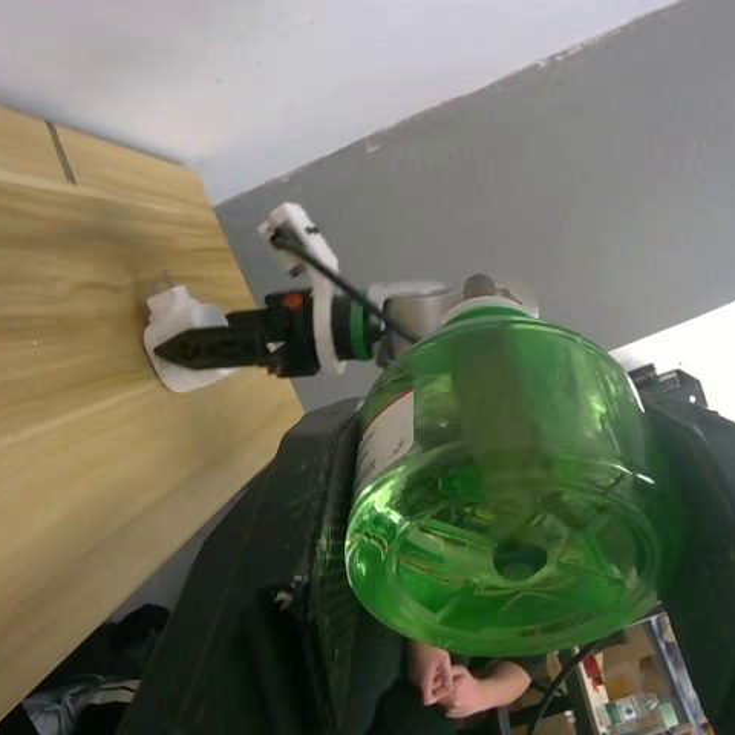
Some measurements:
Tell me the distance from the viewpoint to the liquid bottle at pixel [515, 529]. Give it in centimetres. 7.3 centimetres
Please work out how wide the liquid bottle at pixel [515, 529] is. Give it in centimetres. 3.8 centimetres
